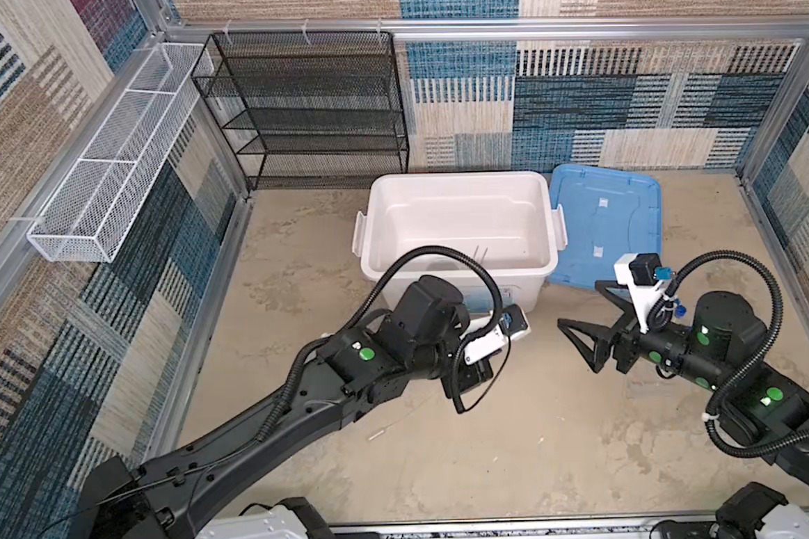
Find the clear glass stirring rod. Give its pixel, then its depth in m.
(381, 432), 0.861 m
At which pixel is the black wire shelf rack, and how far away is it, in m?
(291, 106), 1.117 m
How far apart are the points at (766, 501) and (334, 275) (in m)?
0.799
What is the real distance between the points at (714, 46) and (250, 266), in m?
1.037
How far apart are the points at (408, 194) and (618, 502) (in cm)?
63.3
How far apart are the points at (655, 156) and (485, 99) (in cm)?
44.0
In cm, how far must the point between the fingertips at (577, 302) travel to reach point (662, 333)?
12.6
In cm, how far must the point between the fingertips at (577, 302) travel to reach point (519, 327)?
12.6
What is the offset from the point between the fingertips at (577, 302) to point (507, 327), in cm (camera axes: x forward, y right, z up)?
-8.8, -10.2, -1.9
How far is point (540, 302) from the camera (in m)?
0.973
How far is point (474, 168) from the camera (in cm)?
126.1
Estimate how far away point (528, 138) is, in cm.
120.5
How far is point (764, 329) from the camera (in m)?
0.546
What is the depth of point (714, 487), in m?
0.810
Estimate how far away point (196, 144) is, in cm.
108.5
